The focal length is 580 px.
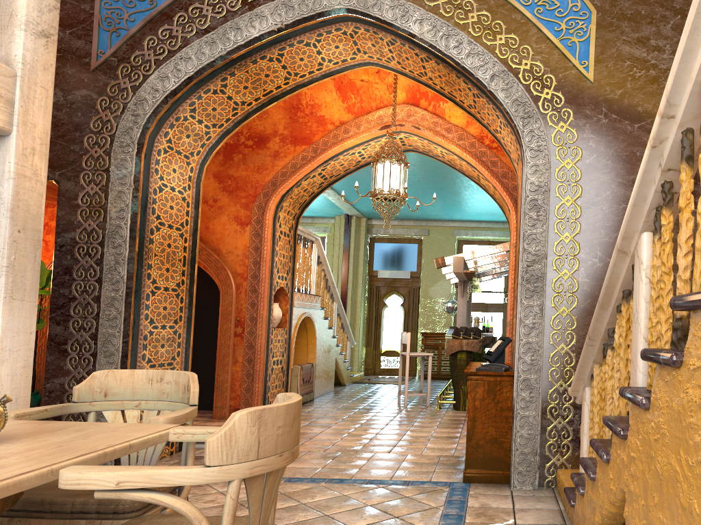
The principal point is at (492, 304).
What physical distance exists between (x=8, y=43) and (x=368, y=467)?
434 cm

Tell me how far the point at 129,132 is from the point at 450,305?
8369 mm

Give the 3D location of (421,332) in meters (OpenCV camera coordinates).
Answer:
(-1.87, 0.77, 15.74)

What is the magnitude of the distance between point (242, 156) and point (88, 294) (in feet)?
12.8

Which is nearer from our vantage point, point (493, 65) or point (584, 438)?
point (584, 438)

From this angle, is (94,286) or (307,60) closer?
(94,286)

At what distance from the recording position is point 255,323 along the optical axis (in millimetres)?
8579

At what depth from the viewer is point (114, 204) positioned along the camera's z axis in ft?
17.5

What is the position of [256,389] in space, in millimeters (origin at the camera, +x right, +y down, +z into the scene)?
(-3387, 1247, 8466)

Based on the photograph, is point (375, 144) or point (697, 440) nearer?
point (697, 440)

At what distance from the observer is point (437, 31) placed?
540cm

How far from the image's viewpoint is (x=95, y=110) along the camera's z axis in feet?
18.0

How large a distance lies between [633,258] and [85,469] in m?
2.37

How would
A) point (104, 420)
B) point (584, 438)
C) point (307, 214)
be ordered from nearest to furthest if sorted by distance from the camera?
point (584, 438) → point (104, 420) → point (307, 214)

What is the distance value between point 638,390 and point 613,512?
87cm

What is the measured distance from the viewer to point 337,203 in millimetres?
14290

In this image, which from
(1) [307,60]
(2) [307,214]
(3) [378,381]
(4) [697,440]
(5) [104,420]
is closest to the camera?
(4) [697,440]

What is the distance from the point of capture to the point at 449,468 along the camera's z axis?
594 cm

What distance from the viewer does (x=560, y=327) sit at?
212 inches

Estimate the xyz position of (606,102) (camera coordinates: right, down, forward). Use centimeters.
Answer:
(105, -190, 546)

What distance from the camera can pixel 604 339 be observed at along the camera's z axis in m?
3.64

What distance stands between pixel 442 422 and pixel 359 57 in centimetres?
513

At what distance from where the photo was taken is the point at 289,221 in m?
9.39
